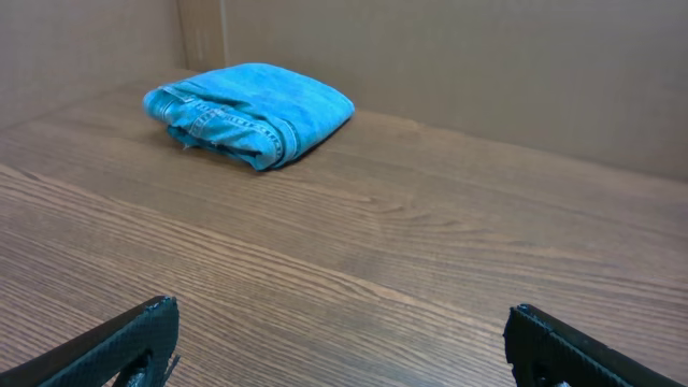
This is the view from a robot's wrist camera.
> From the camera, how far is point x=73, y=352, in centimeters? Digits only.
6.3
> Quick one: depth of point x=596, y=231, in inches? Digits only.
16.0
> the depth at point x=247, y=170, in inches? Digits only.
17.0
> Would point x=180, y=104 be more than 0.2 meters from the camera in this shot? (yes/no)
yes
